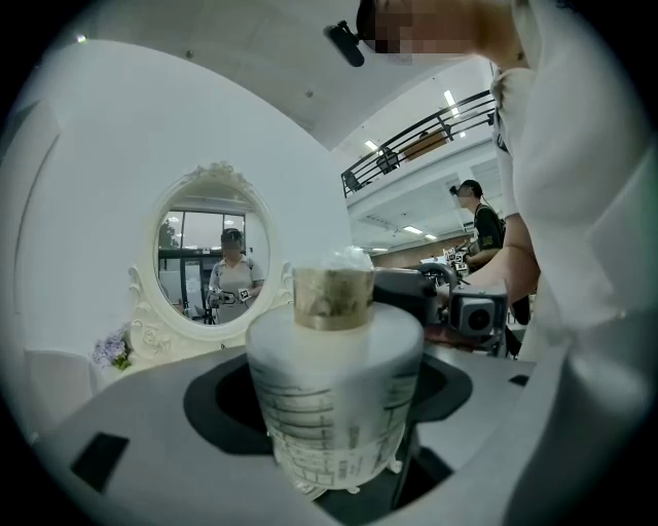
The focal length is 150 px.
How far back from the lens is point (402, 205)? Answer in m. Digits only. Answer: 3.032
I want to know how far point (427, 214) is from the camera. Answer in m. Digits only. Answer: 3.420
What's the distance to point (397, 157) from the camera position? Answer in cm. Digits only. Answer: 270.1
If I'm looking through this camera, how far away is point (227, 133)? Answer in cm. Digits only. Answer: 54.8
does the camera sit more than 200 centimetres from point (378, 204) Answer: yes
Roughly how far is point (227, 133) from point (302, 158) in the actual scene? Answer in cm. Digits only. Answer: 46.7
